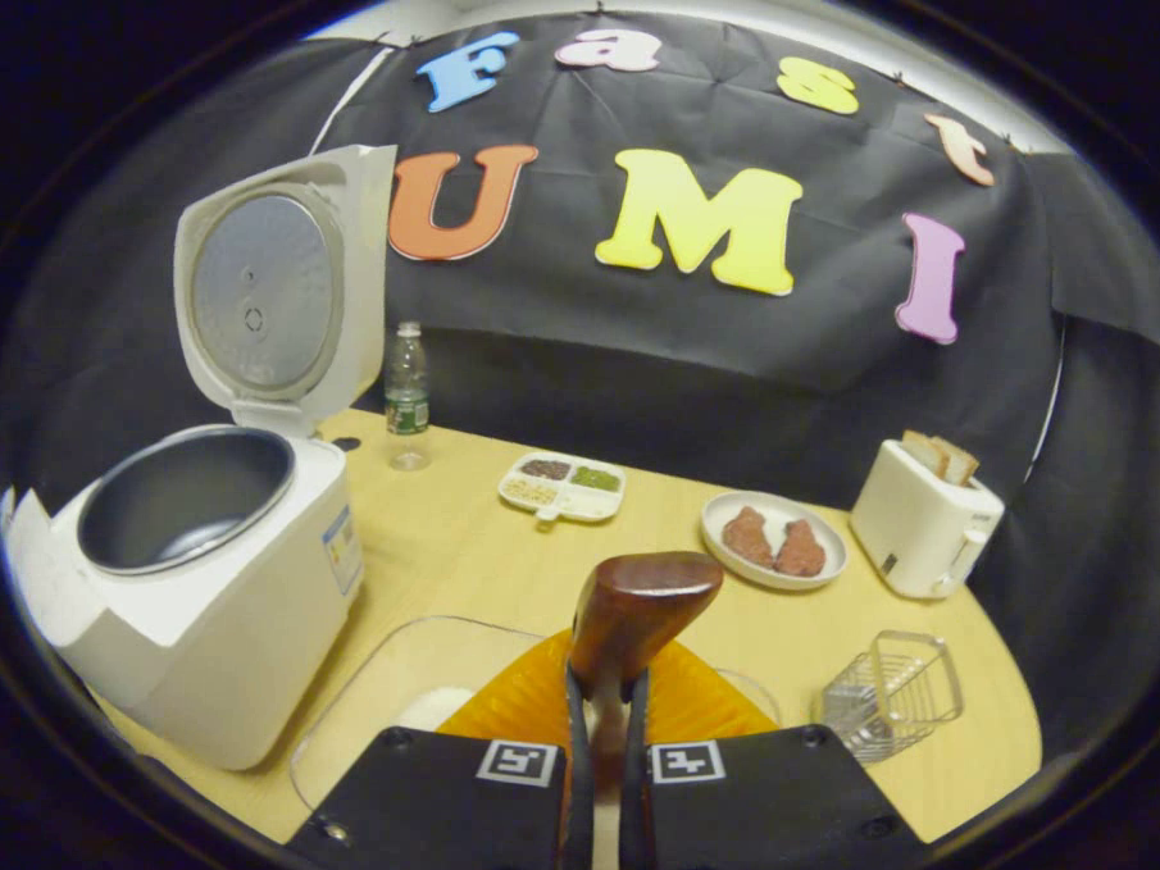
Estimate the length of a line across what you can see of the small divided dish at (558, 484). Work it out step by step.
Real span: about 16.6 cm
Edges: (502, 477), (620, 501)
Apparent span = sqrt((620 - 502)^2 + (501 - 477)^2) = 120 px
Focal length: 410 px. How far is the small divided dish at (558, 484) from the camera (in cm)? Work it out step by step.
Depth = focal length * real span / apparent span = 410 * 16.6 / 120 = 56.7 cm
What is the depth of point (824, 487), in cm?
74.0
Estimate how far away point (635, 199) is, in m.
0.59
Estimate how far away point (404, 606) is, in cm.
31.9
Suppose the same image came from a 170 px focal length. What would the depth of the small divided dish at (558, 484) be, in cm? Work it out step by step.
Depth = focal length * real span / apparent span = 170 * 16.6 / 120 = 23.5 cm
